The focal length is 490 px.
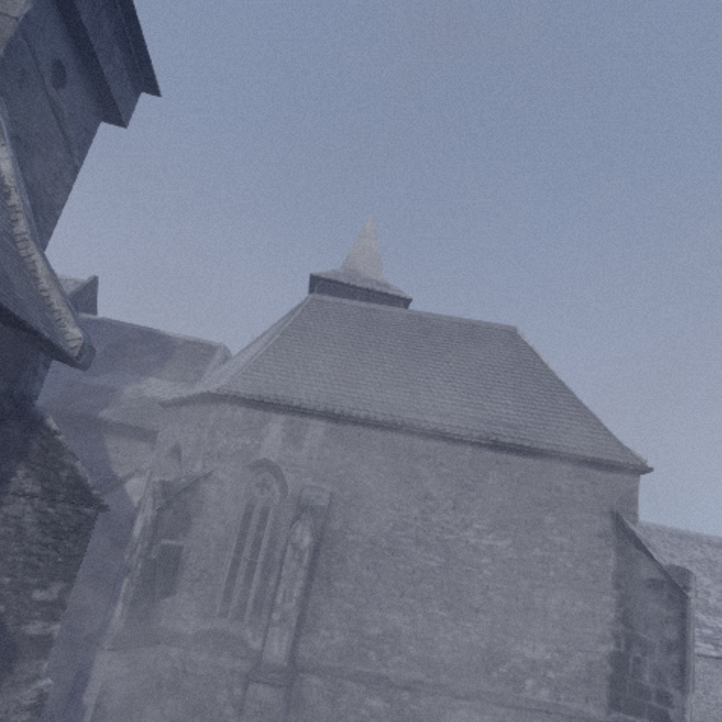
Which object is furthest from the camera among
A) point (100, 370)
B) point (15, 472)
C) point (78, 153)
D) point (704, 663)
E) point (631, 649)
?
point (704, 663)

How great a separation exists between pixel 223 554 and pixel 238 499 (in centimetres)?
122

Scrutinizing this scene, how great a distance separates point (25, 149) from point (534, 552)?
1317 cm

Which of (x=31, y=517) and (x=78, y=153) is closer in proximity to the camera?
(x=31, y=517)

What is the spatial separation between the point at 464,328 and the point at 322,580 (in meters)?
8.65

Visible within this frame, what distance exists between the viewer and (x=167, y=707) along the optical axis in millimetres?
9268

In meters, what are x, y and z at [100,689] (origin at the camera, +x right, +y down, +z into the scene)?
(-4.72, 6.01, 8.56)

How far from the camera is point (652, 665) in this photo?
8.61 metres

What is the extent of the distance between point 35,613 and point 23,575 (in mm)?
582

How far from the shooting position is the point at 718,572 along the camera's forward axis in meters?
25.0

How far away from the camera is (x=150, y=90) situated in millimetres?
13862

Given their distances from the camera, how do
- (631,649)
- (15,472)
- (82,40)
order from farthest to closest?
(82,40), (631,649), (15,472)

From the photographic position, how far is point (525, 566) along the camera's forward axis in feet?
32.6

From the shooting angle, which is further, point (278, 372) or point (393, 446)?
point (278, 372)

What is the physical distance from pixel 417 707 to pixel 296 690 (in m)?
2.45

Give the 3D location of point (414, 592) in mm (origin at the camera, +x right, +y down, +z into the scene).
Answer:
(1166, 4991, 9897)

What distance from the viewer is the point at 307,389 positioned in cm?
1217

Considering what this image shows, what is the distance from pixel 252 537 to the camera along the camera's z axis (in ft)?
35.4

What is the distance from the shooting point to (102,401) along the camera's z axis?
1646 centimetres

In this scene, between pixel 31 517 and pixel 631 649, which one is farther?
pixel 631 649

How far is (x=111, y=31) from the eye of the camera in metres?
11.7

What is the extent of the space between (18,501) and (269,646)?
15.9 ft

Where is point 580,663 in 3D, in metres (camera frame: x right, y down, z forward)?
(4.52, 6.25, 9.17)
